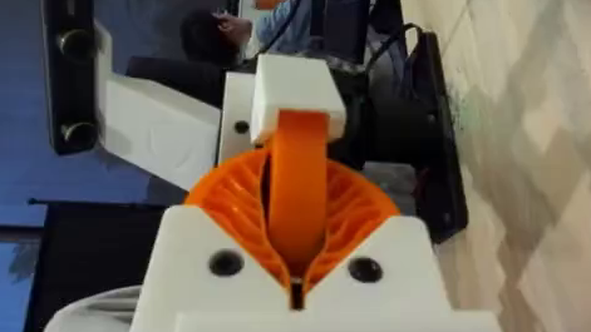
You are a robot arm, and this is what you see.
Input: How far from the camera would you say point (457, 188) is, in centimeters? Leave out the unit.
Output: 37.4
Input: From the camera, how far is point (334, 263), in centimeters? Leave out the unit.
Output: 14.6
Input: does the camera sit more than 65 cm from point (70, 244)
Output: Yes
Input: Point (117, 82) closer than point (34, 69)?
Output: Yes
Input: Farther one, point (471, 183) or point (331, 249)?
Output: point (471, 183)
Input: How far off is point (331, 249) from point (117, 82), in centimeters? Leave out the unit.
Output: 18.7
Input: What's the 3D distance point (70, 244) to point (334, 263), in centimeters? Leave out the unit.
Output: 154.3
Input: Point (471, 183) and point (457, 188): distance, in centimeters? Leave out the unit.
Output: 1.3
